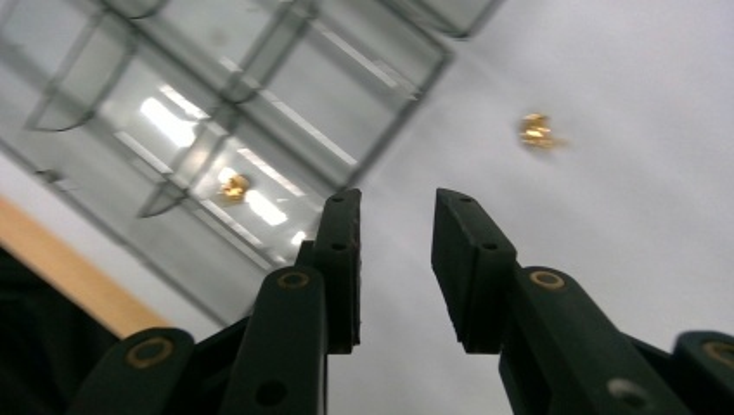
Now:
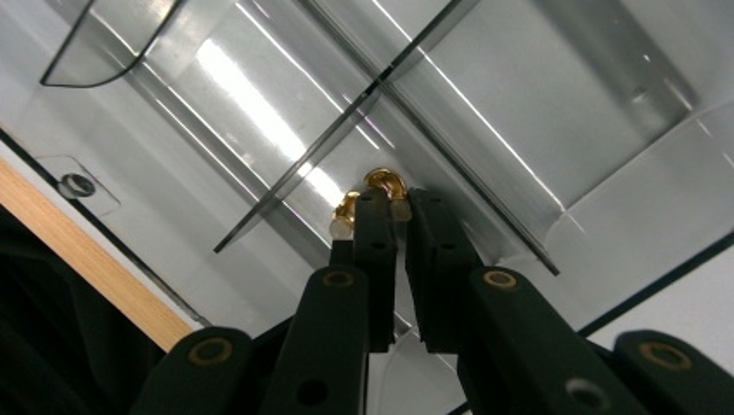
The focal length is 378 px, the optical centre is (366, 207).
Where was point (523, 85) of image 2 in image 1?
[324, 98]
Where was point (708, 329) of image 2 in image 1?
hidden
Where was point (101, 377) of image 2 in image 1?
[71, 384]
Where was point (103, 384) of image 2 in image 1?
[72, 390]
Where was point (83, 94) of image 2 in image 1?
[56, 140]
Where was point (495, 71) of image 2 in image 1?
[306, 92]
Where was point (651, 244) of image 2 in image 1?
[426, 185]
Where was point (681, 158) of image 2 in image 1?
[426, 127]
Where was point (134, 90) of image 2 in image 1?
[90, 133]
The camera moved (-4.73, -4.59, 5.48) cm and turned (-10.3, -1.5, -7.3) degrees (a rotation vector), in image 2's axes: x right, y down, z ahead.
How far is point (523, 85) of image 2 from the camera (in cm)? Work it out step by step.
Match in image 1: (324, 98)
Lens distortion: small
Corrected for the turn = (324, 98) rotated by (10.3, 1.5, 7.3) degrees = (351, 16)
Parallax in x = 351 − 523 = -172 px
Pixels from centre = 351 − 366 = -15 px
Depth = (focal length × move right − pixels from centre × move ahead) ÷ parallax = (378 × (-4.73) − (-15) × 5.48) ÷ (-172) = (-1787.94 − (-82.2)) ÷ (-172) = -1705.74 ÷ (-172) = 9.9 cm
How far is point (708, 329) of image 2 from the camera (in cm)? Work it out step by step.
Match in image 1: hidden, so can't triangulate
Estimated depth ≈ 11.1 cm
